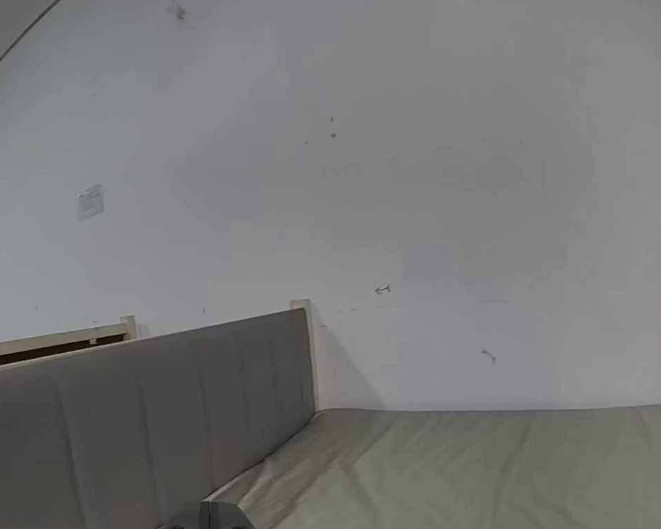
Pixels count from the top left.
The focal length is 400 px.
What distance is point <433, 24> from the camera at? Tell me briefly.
Relative to the camera, point <433, 24> sits at a depth of 49.4 inches.

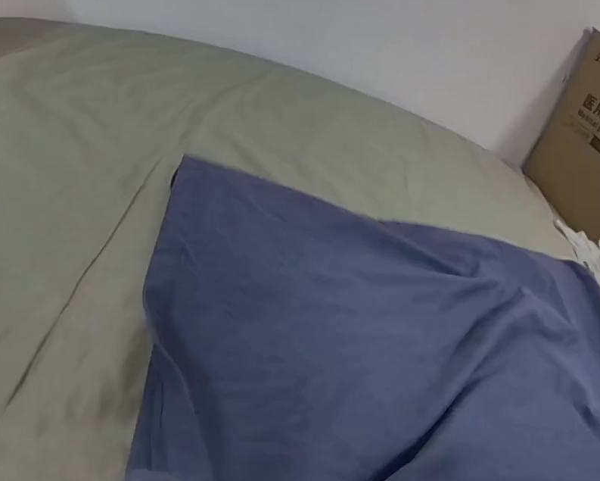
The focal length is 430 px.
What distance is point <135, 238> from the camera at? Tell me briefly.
Relative to the camera, point <135, 238> sits at a depth of 11.6 inches.

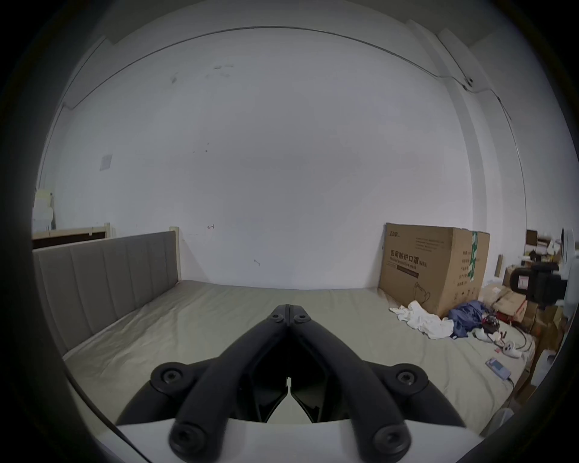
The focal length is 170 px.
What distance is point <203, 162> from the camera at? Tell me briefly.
Relative to the camera, point <203, 162> sits at a depth of 41.5 inches.

